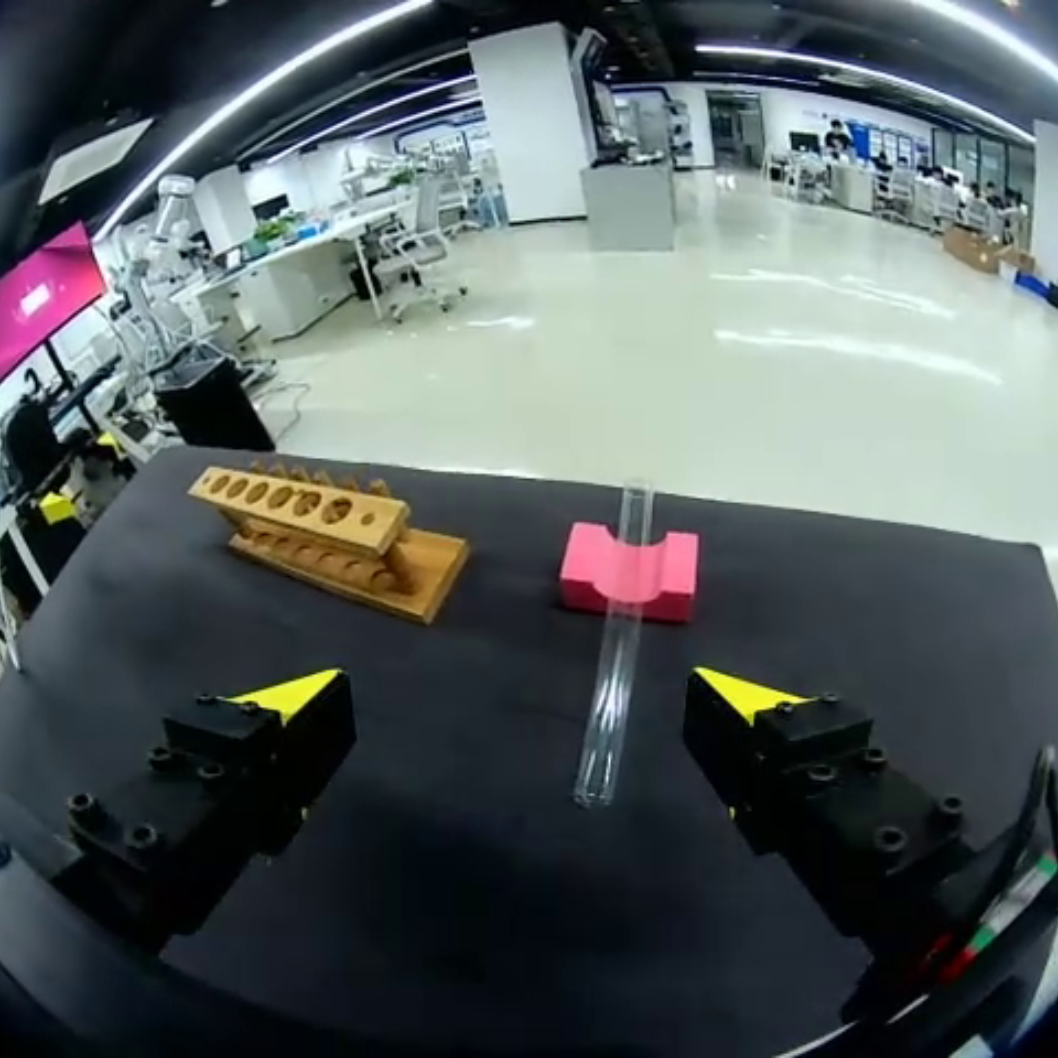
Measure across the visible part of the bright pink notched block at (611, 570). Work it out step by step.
Physical size ≈ 7.8 cm
Edge pixels: (563, 565), (695, 579)
Apparent size = √((695 - 563)² + (579 - 565)²) = 133 px
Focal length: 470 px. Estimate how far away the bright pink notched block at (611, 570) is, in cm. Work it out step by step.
Depth = focal length · physical size / apparent size = 470 · 7.8 / 133 = 27.6 cm
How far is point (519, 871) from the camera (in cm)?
18.5
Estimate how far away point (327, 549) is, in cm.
34.7
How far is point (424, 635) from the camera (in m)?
0.296
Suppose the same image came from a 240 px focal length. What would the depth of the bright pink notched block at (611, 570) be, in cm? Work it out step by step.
Depth = focal length · physical size / apparent size = 240 · 7.8 / 133 = 14.1 cm
